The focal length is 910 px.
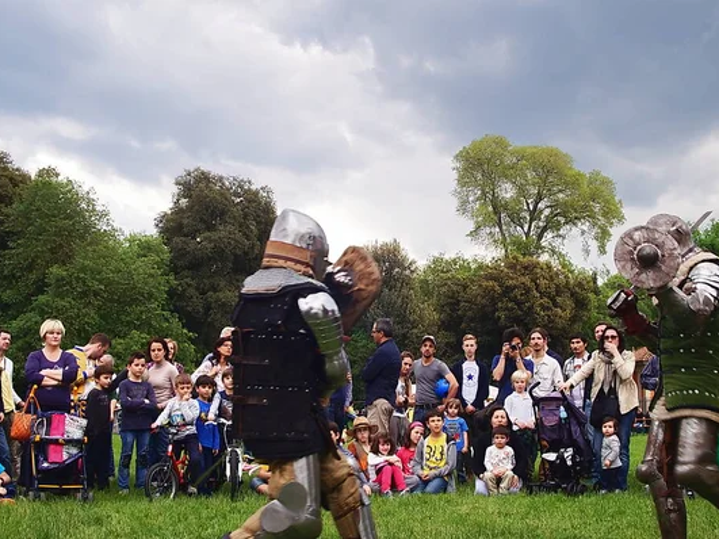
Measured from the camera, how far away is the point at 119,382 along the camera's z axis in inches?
430

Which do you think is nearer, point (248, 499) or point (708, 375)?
point (708, 375)

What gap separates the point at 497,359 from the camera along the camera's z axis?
497 inches

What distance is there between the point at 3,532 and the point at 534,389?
6.58m

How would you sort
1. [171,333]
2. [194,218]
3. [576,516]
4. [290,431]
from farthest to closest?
[194,218]
[171,333]
[576,516]
[290,431]

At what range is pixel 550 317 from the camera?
43194 mm

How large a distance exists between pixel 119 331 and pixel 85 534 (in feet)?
112

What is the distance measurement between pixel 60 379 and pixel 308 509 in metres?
6.07

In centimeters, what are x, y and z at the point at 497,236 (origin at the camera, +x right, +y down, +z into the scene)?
(816, -196, 5347)

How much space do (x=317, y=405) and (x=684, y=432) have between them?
2.26 m

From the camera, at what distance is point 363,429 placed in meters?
10.8

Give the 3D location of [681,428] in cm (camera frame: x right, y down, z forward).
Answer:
(195, 96, 548)

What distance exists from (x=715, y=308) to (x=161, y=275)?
39.8 metres

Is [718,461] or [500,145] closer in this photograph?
[718,461]

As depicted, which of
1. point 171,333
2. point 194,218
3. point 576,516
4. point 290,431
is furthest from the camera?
point 194,218

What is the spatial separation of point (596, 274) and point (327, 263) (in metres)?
57.7

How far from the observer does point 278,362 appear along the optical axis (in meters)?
4.76

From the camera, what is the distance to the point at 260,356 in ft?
15.6

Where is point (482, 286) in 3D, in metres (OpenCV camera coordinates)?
(5.98, 0.82, 43.94)

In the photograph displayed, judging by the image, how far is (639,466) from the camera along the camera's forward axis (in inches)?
223

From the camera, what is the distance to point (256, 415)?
4.75 m

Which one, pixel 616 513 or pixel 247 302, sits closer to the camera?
pixel 247 302

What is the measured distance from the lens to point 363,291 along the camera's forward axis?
547cm
